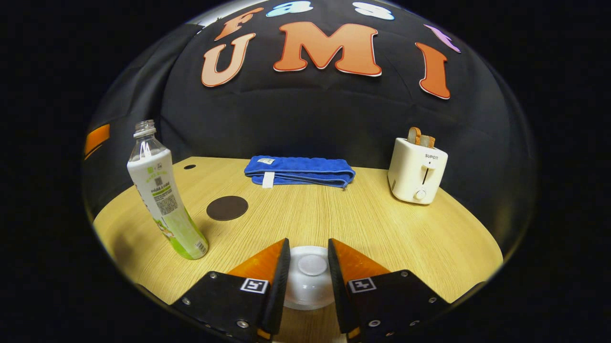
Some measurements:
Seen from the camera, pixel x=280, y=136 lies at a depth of 58 cm.
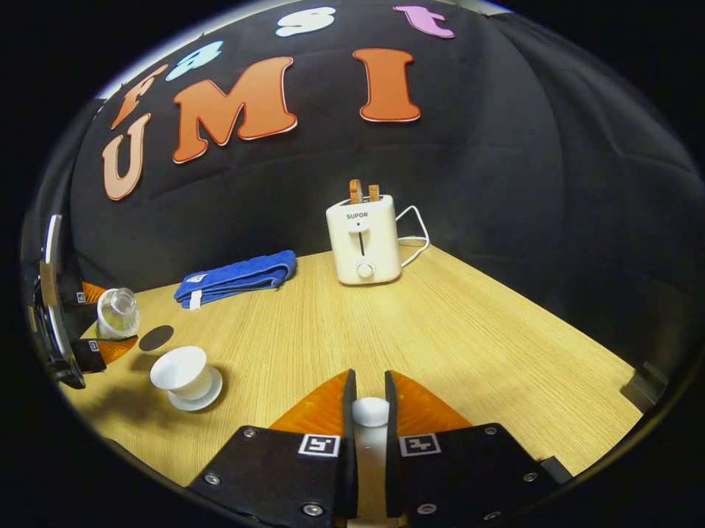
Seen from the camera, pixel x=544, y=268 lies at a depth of 59 cm.
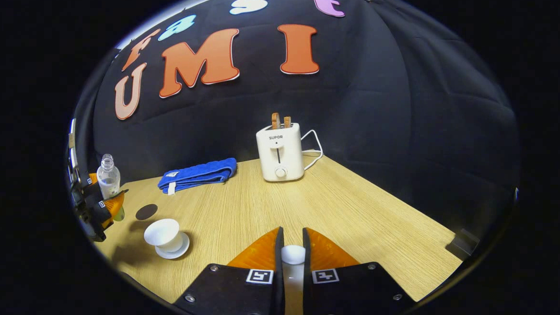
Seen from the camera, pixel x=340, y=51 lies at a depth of 56 cm.
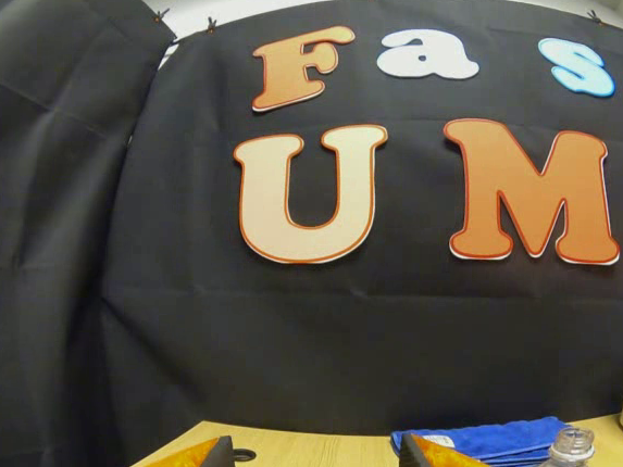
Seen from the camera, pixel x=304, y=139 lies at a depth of 73 cm.
